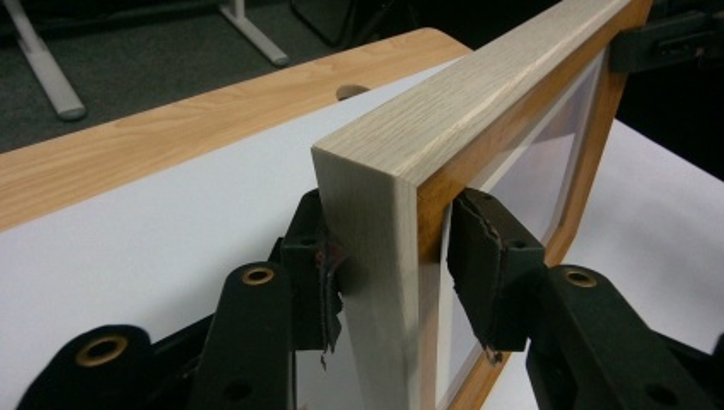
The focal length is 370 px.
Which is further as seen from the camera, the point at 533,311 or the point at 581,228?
the point at 581,228

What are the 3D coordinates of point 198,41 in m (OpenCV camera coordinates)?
(-0.675, -0.677, 1.524)

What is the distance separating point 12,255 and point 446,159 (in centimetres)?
27.9

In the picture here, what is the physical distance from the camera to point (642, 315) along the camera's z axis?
0.944 ft

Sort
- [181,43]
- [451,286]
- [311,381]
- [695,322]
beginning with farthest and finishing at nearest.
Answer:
[181,43] > [695,322] > [311,381] > [451,286]

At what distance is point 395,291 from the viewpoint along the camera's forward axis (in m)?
0.085

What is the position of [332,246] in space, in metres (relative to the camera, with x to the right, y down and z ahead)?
(-0.007, 0.010, 0.089)

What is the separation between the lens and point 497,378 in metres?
0.234

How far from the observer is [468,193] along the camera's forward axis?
9.2 centimetres

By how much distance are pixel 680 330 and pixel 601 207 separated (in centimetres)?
12.2

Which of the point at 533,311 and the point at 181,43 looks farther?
the point at 181,43

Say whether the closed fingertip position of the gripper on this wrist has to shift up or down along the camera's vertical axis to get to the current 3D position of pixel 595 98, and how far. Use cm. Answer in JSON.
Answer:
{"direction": "up", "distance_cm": 6.5}

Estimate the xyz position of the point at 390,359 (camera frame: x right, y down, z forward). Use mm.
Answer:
(7, 41, 98)

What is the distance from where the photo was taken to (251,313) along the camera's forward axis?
6.2 centimetres

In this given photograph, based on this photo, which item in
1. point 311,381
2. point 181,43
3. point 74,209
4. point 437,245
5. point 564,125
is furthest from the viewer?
point 181,43

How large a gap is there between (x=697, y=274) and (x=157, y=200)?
457 millimetres

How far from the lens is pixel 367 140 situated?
8.0 cm

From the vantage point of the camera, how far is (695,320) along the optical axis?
11.62 inches

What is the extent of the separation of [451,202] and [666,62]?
0.652ft

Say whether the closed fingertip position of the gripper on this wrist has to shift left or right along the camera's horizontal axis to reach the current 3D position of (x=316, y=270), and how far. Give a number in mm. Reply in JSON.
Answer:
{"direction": "left", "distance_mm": 19}

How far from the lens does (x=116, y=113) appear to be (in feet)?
3.872

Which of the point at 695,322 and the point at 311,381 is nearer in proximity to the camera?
the point at 311,381

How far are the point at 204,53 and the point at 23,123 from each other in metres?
0.652

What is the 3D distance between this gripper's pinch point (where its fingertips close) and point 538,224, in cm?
13.5

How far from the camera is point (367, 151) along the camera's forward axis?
0.077m

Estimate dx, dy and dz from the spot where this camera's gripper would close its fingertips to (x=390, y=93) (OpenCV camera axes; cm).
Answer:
(2.2, -12.9, 30.7)

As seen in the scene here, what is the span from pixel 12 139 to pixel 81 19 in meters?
0.671
